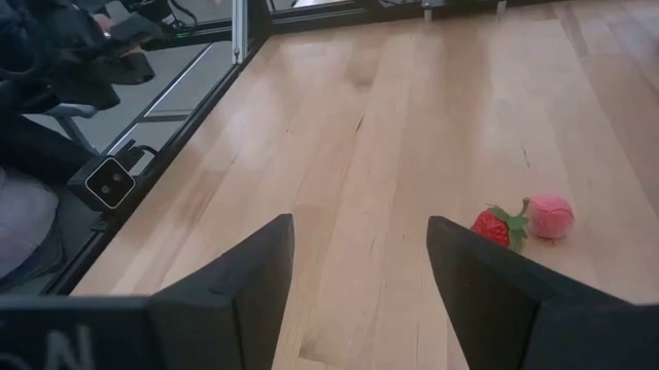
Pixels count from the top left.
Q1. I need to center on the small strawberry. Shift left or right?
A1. Right

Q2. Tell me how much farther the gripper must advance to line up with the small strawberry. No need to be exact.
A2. 0.11 m

